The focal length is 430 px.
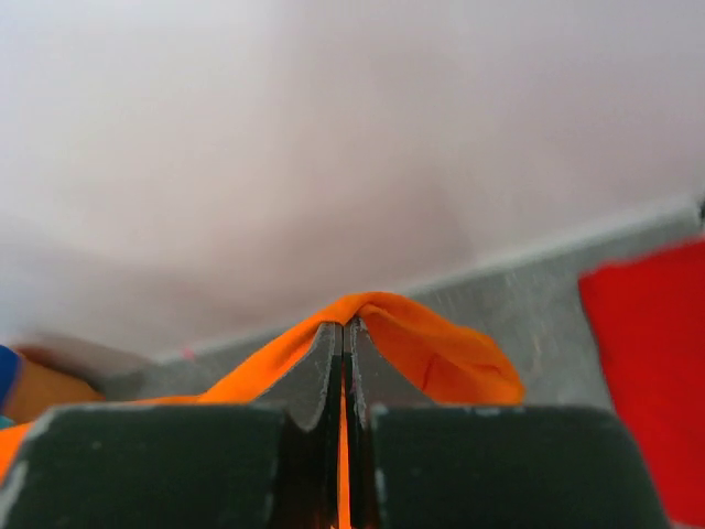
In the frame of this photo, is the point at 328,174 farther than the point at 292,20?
Yes

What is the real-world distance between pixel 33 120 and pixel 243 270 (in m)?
0.266

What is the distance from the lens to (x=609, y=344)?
437 millimetres

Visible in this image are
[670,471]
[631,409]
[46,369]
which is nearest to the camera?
[670,471]

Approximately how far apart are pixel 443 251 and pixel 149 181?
347mm

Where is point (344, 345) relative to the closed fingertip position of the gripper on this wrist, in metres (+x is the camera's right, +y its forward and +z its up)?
(0.000, -0.034, -0.001)

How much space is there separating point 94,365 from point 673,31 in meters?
0.888

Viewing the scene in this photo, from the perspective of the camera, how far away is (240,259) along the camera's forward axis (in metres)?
0.530

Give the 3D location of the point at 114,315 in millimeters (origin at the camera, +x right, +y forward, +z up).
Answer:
(-342, 619, -73)

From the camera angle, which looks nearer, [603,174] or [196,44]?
[196,44]

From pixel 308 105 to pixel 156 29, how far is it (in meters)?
0.122

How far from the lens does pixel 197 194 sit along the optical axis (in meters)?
0.433

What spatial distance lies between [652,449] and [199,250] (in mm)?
501

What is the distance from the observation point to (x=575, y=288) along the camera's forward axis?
0.508 meters

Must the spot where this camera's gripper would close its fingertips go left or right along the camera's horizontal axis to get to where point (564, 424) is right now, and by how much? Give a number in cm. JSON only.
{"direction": "right", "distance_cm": 1.8}

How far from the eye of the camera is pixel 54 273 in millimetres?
524

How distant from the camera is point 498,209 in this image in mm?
490

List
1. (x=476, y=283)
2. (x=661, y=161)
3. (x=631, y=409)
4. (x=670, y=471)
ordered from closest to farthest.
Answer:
(x=670, y=471)
(x=631, y=409)
(x=661, y=161)
(x=476, y=283)

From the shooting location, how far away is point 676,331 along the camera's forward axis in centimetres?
41.9

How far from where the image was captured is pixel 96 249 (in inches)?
19.37

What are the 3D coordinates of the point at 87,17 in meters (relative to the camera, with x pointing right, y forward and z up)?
(-0.179, 0.290, 0.169)

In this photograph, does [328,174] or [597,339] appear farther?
[597,339]

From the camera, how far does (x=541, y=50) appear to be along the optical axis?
0.334 metres

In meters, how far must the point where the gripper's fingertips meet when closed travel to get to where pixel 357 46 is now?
0.252

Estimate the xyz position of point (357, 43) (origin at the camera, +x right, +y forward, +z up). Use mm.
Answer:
(5, 318, 165)

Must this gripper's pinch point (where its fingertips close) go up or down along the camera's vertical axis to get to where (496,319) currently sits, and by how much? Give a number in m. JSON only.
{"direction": "down", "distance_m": 0.045}

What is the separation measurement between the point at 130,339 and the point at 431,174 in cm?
54.4
